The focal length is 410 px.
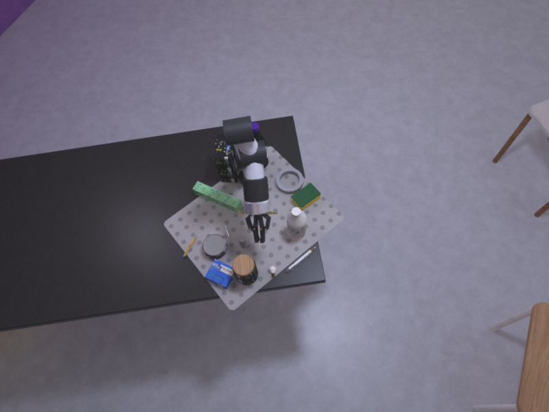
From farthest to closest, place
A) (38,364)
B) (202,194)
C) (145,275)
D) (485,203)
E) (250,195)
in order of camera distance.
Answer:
(485,203) → (38,364) → (202,194) → (145,275) → (250,195)

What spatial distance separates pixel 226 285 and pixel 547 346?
1.21 metres

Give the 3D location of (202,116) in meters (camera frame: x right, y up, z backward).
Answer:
(-0.472, 0.590, -2.690)

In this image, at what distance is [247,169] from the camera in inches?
46.56

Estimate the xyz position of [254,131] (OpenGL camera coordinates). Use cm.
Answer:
(-6.7, 25.6, -140.4)

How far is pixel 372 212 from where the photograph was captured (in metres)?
2.30

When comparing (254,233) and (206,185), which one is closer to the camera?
(254,233)

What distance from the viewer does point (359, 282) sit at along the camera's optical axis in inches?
83.80

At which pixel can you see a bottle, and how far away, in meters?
(296,224), 1.342 meters

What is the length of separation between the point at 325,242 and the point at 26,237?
1.41 m

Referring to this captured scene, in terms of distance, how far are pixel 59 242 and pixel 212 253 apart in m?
0.59

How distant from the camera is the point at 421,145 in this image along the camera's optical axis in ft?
8.14

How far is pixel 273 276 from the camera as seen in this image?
1.38 metres

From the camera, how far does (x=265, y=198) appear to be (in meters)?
1.20

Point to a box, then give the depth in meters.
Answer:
(217, 196), 1.502 meters

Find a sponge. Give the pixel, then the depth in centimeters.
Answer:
[306, 196], 148.2 centimeters

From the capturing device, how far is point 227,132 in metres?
1.08

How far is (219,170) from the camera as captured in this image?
1.50 m

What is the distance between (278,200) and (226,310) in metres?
0.85
